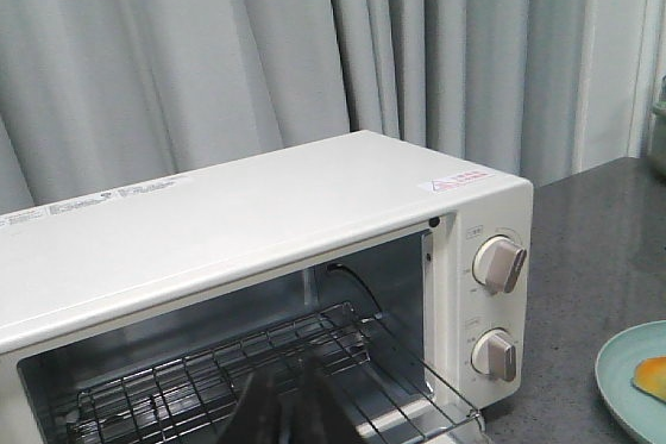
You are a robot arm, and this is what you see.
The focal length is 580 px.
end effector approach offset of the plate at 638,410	279 millimetres
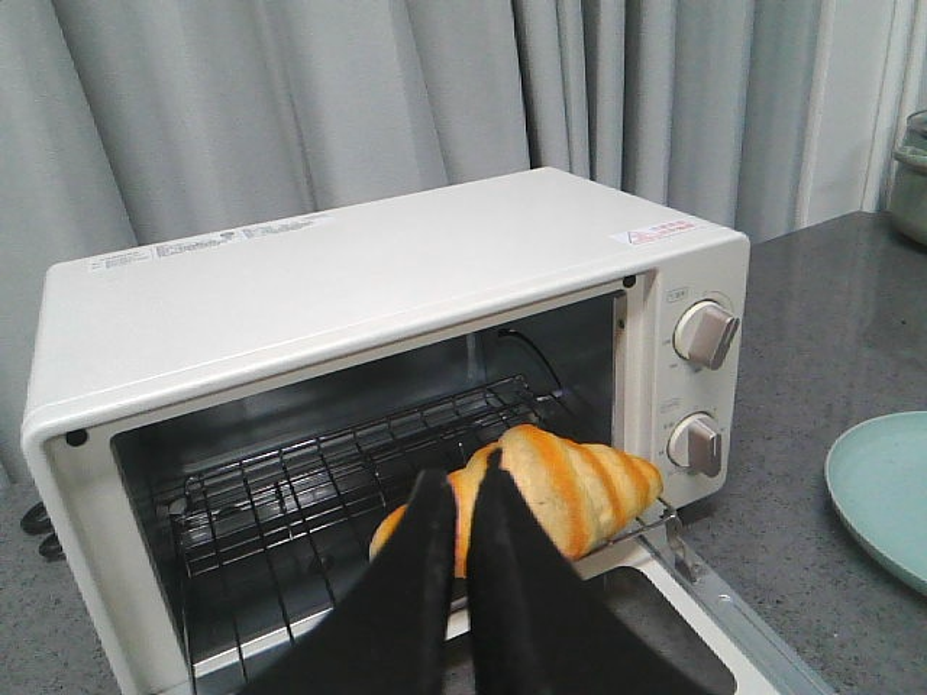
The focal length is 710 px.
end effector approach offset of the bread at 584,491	192 millimetres
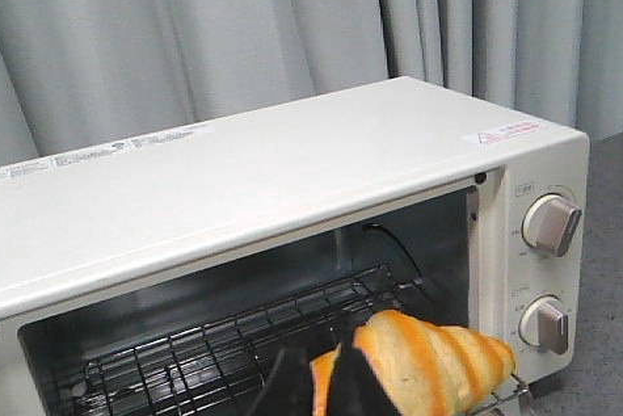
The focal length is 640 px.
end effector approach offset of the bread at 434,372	189 millimetres
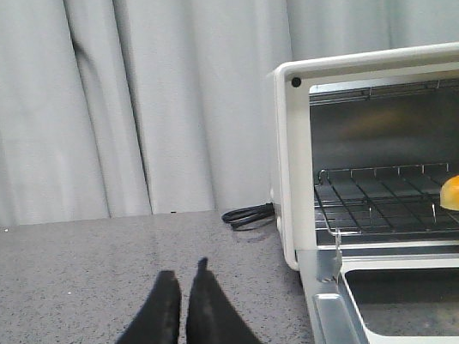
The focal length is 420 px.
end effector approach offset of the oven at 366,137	364 millimetres
